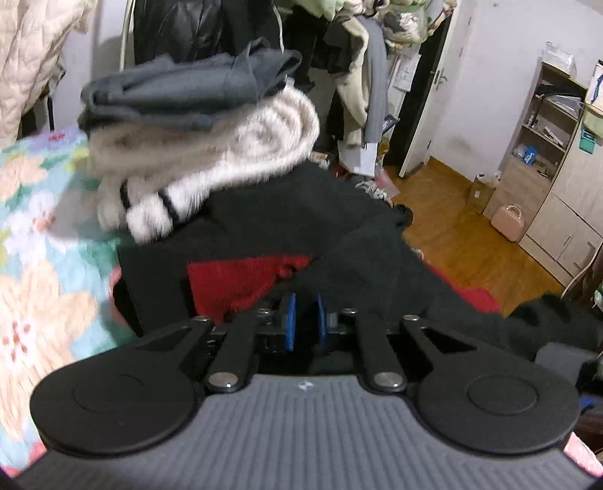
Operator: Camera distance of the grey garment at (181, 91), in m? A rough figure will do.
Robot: 0.19
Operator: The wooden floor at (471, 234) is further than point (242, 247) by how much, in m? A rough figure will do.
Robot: 1.66
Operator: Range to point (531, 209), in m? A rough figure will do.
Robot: 1.77
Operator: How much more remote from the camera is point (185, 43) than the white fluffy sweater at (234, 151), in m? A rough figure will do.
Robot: 0.45
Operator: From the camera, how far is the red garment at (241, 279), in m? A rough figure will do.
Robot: 0.16
